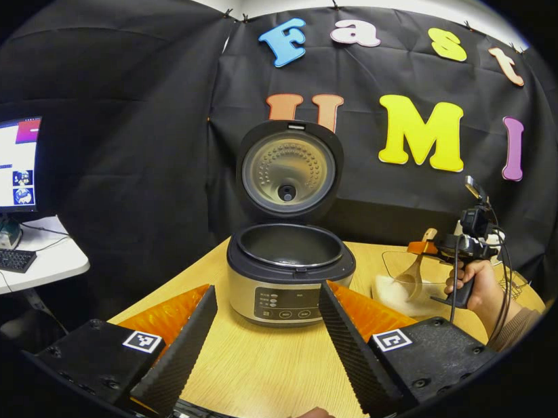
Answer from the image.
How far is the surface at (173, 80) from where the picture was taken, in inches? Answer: The camera sees the surface at (173, 80) at a depth of 26.8 in.
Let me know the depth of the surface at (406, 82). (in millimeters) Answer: The surface at (406, 82) lies at roughly 545 mm from the camera.
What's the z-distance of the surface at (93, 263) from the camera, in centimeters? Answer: The camera is separated from the surface at (93, 263) by 61.8 cm.
